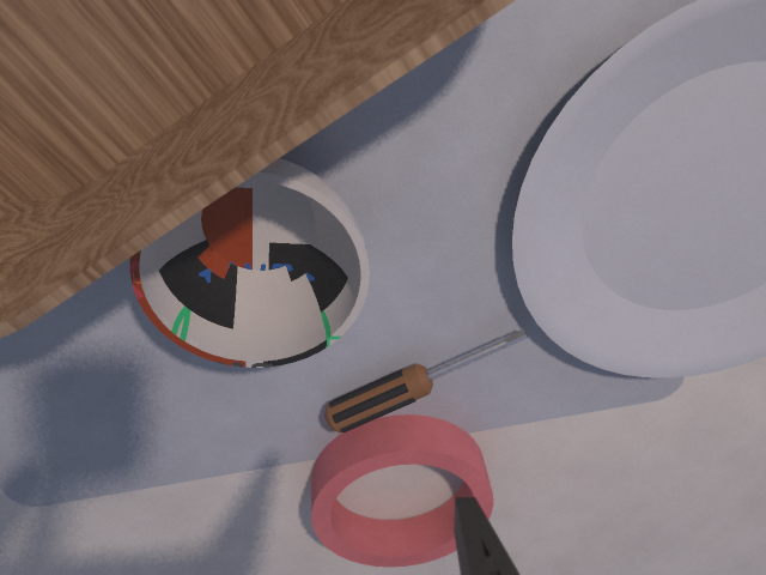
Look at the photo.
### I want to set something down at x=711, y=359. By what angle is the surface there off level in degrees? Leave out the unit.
21

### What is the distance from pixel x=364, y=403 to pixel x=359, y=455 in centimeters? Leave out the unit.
3.0

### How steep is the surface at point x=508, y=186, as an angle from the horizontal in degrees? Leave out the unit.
0

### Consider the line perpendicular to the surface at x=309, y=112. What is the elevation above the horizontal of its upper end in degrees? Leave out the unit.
1

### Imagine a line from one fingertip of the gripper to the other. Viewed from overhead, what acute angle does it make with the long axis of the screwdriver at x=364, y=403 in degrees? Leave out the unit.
27

